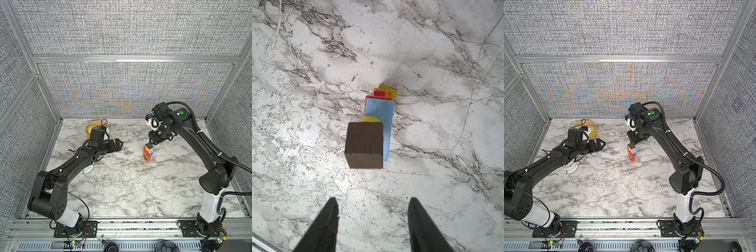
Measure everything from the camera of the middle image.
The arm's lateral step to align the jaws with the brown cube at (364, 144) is 0.5 cm to the left.
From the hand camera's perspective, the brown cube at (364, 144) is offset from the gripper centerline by 0.5 cm up.
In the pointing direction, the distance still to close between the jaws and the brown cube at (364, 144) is 4.6 cm.
